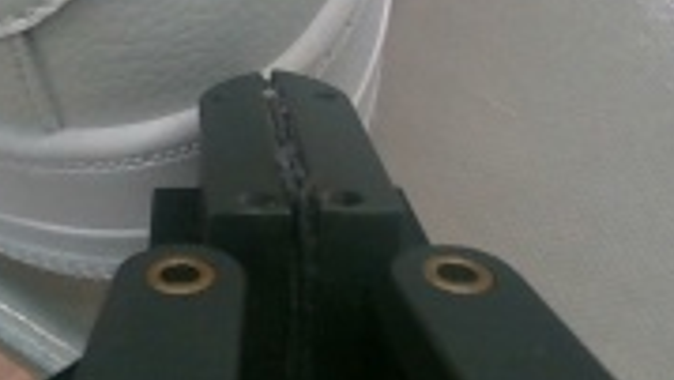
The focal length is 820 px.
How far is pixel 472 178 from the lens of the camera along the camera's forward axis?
157mm

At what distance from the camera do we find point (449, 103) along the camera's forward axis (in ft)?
0.548

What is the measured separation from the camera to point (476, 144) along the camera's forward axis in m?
0.161

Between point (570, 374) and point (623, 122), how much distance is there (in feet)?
0.358

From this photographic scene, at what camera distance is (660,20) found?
0.179 metres

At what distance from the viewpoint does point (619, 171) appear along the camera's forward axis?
158 mm

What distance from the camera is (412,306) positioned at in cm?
7.1

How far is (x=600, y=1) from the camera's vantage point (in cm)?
18.2

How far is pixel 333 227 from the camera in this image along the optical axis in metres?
0.078

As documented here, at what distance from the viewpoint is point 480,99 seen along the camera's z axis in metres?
0.167

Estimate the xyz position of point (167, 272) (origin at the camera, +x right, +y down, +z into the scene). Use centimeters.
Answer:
(-1.5, 0.7, 7.2)

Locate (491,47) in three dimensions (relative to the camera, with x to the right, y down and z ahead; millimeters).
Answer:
(31, -30, 175)

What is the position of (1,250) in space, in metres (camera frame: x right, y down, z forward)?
(-0.054, 0.010, 0.128)

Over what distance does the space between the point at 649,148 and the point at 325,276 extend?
0.332 feet
